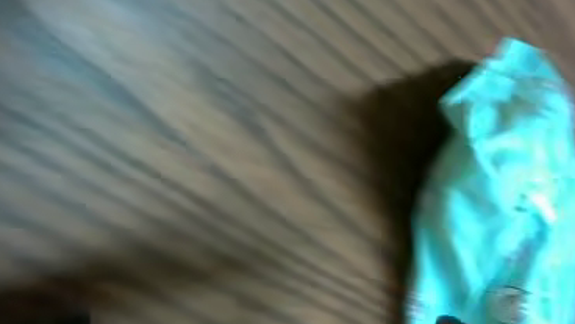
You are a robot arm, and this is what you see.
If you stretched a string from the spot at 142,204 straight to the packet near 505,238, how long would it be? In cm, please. about 9.3 cm
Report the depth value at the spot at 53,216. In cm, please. about 9.5 cm
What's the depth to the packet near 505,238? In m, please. about 0.135 m
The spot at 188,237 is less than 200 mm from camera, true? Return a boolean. true
